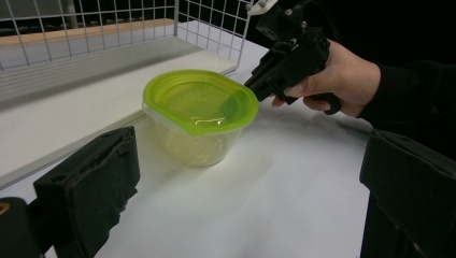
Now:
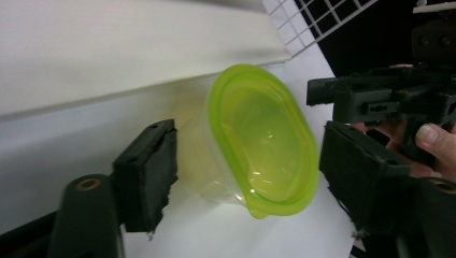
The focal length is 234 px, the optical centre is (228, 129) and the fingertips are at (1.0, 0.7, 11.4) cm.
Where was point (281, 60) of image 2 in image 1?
[229, 69]
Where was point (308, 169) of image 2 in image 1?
[245, 98]
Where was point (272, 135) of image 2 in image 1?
[206, 98]
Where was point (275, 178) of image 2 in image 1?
[224, 114]
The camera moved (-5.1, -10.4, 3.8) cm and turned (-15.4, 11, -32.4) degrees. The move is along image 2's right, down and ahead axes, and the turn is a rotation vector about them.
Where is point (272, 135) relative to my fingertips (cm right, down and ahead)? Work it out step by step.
In image 1: (206, 98)
Lens distortion: small
Without the rotation = (206, 98) rotated by (15.4, -11, 32.4) degrees = (199, 10)
Parallax in y = 10 − 135 = -125 px
Pixels from centre = 10 − 129 = -119 px
Depth = (focal length × move down − pixels from centre × move ahead) ÷ parallax = (234 × (-10.4) − (-119) × 3.8) ÷ (-125) = (-2433.6 − (-452.2)) ÷ (-125) = -1981.4 ÷ (-125) = 15.9 cm
Right of the camera = (x − centre x) × depth ÷ focal length = (272 − 228) × 15.9 ÷ 234 = 3.0 cm
Down from the camera = (y − centre y) × depth ÷ focal length = (135 − 129) × 15.9 ÷ 234 = 0.4 cm
From the fingertips = (right, down, depth) − fingertips = (3.0, 0.4, 15.9) − (1.0, 0.7, 11.4) = (2.0, -0.3, 4.5) cm
Would closing now pinch that exact spot? no
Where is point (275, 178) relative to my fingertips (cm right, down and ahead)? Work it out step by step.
In image 1: (224, 114)
Lens distortion: small
Without the rotation = (224, 114) rotated by (15.4, -11, 32.4) degrees = (207, 38)
Parallax in y = 38 − 178 = -140 px
Pixels from centre = 38 − 129 = -91 px
Depth = (focal length × move down − pixels from centre × move ahead) ÷ parallax = (234 × (-10.4) − (-91) × 3.8) ÷ (-140) = (-2433.6 − (-345.8)) ÷ (-140) = -2087.8 ÷ (-140) = 14.9 cm
Right of the camera = (x − centre x) × depth ÷ focal length = (275 − 228) × 14.9 ÷ 234 = 3.0 cm
Down from the camera = (y − centre y) × depth ÷ focal length = (178 − 129) × 14.9 ÷ 234 = 3.1 cm
From the fingertips = (right, down, depth) − fingertips = (3.0, 3.1, 14.9) − (1.0, 0.7, 11.4) = (2.0, 2.4, 3.5) cm
Would closing now pinch that exact spot? no
